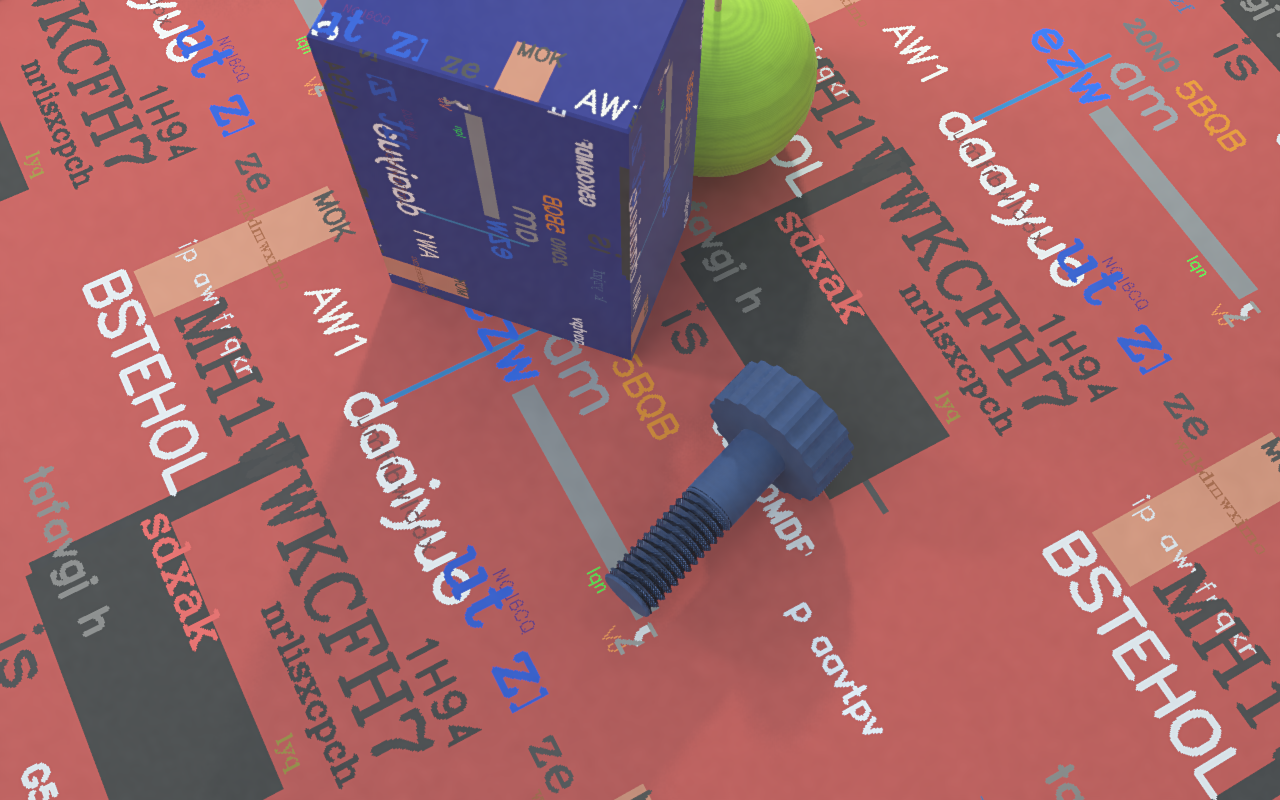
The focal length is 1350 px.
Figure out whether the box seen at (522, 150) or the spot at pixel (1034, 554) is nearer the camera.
the box seen at (522, 150)
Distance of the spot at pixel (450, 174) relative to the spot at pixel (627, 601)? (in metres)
0.147 meters
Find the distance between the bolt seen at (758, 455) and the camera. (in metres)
0.445 meters
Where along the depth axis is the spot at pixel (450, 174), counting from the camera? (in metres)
0.418 meters
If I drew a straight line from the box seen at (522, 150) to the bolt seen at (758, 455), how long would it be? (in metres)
0.128 meters
